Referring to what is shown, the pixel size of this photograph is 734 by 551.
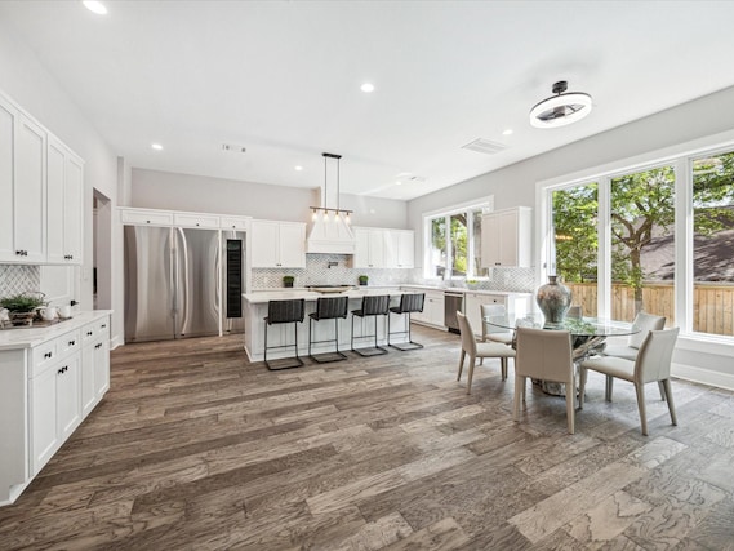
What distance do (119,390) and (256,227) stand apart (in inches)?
152

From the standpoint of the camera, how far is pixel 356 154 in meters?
5.44

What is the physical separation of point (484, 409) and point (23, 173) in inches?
154

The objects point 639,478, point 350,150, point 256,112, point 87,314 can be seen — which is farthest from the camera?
point 350,150

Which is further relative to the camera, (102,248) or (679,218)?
(102,248)

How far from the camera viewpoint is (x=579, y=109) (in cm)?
291

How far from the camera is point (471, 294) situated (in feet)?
20.1

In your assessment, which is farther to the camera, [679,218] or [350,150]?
[350,150]

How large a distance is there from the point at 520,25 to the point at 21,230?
12.4 ft

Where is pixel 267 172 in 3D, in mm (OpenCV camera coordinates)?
(-1864, -1954, 6454)

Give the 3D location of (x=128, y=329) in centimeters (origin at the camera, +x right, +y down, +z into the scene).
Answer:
(-384, 88, 560)

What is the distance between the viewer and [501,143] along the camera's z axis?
482 centimetres

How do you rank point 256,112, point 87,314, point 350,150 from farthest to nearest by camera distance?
1. point 350,150
2. point 256,112
3. point 87,314

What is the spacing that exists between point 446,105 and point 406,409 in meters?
3.23

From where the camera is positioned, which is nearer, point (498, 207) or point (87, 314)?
point (87, 314)

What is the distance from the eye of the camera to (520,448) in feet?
7.72

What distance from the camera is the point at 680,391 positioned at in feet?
10.9

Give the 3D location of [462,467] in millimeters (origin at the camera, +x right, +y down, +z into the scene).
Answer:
(621, 1241, 2143)

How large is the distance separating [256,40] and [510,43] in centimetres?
205

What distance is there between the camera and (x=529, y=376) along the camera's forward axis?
271 centimetres

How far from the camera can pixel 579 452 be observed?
229 cm

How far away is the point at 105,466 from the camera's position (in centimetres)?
224

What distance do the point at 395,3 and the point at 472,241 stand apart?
5273 mm
